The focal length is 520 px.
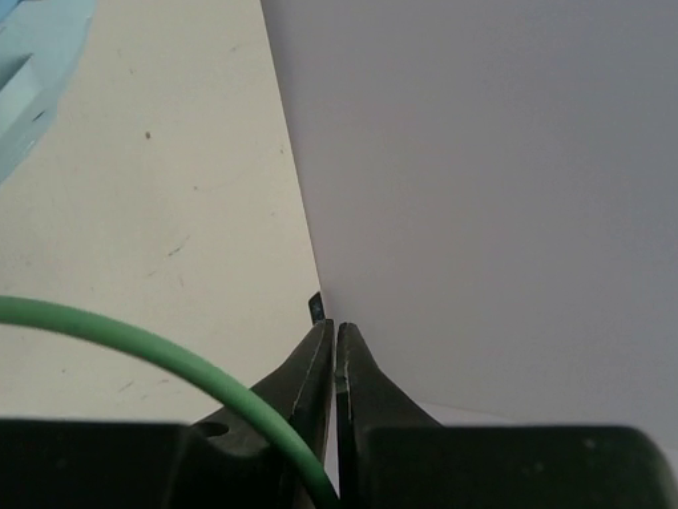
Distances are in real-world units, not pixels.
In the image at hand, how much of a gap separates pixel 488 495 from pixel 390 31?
59.6cm

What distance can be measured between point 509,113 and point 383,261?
0.816 ft

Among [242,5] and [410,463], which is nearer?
[410,463]

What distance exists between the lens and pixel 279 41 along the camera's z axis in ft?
2.074

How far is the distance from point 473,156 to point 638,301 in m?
0.243

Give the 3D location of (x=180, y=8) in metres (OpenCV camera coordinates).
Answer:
(-0.152, -0.236, 0.508)

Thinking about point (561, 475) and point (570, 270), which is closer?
point (561, 475)

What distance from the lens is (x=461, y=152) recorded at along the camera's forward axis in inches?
23.01

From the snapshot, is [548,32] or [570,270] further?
[570,270]

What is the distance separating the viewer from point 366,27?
0.577 metres

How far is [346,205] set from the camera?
0.685m

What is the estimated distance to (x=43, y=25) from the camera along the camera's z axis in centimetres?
17.8

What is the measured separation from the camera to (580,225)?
21.91 inches

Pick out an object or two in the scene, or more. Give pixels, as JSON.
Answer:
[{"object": "thin pale-green cable", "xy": [116, 330]}]

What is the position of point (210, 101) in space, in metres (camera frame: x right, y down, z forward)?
(-0.133, -0.159, 0.548)

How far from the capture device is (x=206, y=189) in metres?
0.549

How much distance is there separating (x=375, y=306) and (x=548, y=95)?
35.4 cm

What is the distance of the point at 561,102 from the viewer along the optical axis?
516 mm
